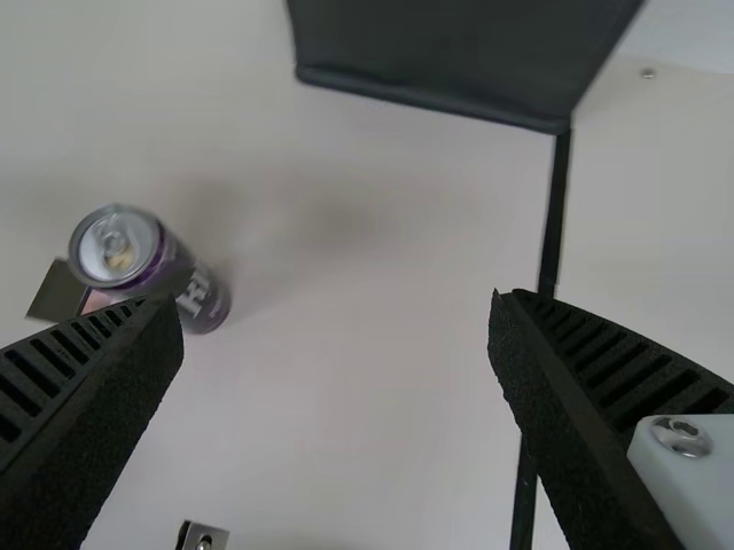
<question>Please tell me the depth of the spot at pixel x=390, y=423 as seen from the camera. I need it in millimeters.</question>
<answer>379mm.</answer>
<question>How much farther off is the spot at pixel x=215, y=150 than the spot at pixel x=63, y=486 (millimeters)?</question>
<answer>392mm.</answer>
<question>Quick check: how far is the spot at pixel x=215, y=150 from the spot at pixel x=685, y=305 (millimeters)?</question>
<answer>480mm.</answer>
